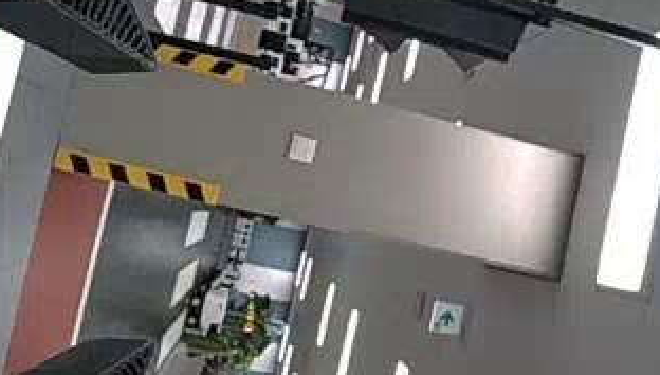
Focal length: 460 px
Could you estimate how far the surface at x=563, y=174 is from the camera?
The surface at x=563, y=174 has a depth from the camera of 247.7 cm.
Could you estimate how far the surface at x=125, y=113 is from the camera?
The surface at x=125, y=113 has a depth from the camera of 218.5 cm.
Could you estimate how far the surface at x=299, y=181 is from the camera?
The surface at x=299, y=181 has a depth from the camera of 228.1 cm.
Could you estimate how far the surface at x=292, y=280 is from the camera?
The surface at x=292, y=280 has a depth from the camera of 788.4 cm.
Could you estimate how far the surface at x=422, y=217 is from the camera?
The surface at x=422, y=217 has a depth from the camera of 235.2 cm.
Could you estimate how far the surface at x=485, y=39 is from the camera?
The surface at x=485, y=39 has a depth from the camera of 177.3 cm.
